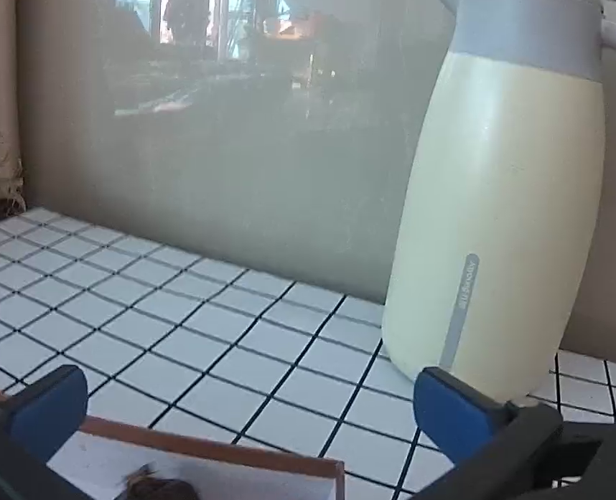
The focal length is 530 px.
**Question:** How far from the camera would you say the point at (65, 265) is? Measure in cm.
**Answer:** Approximately 45.2 cm.

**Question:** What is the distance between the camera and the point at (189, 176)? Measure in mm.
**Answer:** Estimated at 532 mm.

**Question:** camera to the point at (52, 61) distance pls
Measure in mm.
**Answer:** Roughly 553 mm.

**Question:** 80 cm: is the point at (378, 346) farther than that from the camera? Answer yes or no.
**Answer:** No.

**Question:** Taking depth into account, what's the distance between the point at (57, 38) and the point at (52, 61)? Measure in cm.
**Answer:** That's roughly 2.9 cm.

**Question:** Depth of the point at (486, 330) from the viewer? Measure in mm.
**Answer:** Depth: 312 mm.

